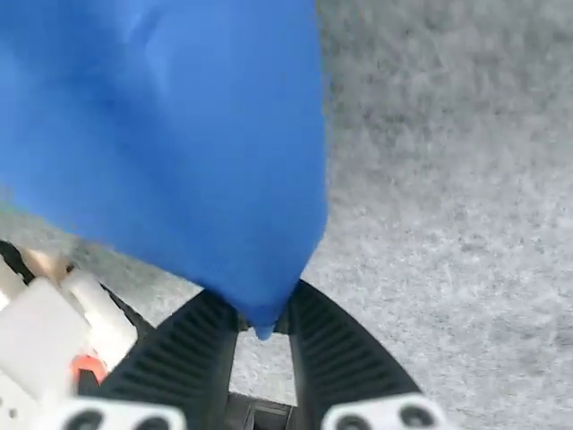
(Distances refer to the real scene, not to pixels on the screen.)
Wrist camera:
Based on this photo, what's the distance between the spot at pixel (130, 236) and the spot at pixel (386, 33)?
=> approx. 115 mm
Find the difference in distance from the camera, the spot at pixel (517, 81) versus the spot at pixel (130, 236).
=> approx. 24 mm
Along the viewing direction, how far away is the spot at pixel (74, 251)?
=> approx. 226 mm
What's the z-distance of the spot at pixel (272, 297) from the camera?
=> approx. 128 mm
